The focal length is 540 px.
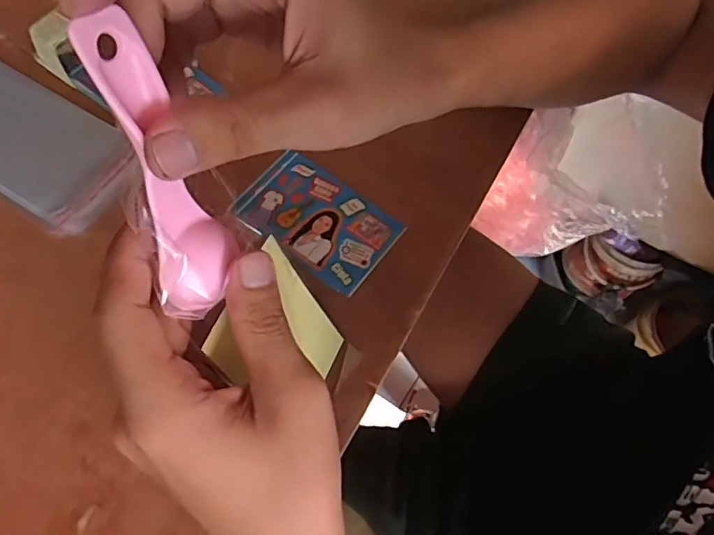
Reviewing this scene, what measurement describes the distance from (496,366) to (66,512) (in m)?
0.337

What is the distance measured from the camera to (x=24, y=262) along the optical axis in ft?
1.131

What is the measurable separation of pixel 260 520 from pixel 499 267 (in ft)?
1.137

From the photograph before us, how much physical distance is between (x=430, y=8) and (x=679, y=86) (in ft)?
0.677

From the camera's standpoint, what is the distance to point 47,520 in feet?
0.939

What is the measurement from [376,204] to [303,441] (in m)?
0.197

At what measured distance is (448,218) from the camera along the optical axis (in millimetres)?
358

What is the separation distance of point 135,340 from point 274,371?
4.8cm

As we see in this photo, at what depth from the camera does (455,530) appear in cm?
45.2

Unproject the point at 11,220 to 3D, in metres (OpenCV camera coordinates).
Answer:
(-0.217, -0.030, 0.356)

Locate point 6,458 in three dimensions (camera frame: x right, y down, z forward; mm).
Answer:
(-184, 101, 299)

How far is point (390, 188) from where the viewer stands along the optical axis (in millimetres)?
367

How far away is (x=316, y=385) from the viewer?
0.685 feet

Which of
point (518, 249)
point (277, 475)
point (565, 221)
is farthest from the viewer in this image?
point (518, 249)

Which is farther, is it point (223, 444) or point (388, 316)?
point (388, 316)

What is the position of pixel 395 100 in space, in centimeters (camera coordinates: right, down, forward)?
(1.5, -6.3, 20.4)

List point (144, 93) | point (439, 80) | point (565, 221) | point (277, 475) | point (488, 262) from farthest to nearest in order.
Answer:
point (565, 221) > point (488, 262) > point (439, 80) > point (277, 475) > point (144, 93)

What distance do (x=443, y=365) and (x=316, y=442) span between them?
1.009 ft

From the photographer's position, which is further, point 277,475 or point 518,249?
point 518,249

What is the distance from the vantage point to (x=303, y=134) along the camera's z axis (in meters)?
0.182

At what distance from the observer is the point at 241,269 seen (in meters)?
0.207

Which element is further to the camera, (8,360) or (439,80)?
(8,360)

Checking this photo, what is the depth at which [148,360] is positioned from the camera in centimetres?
18.8
